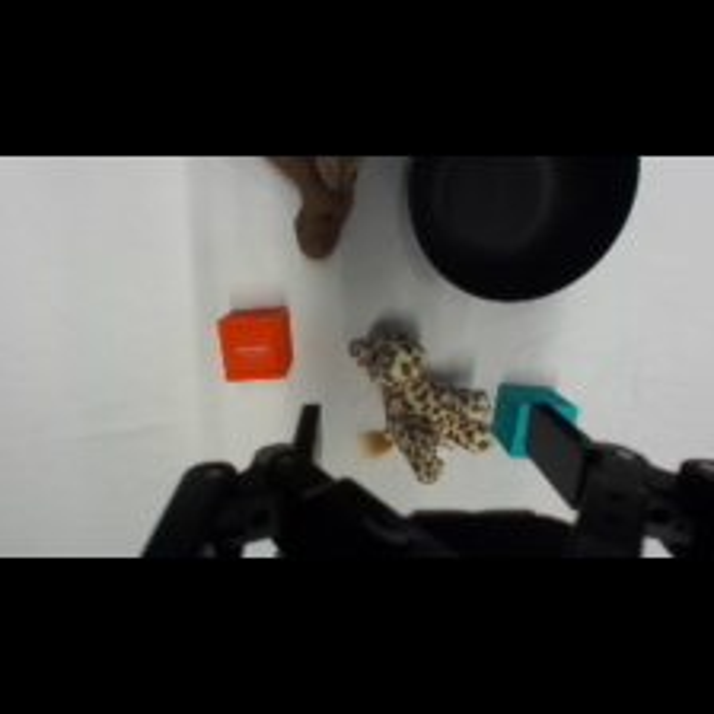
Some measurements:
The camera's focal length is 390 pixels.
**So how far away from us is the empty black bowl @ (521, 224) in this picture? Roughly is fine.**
0.36 m, roughly.

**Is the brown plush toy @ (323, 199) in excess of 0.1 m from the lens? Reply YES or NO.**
YES.

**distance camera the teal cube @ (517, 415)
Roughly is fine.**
Estimated at 0.36 m.

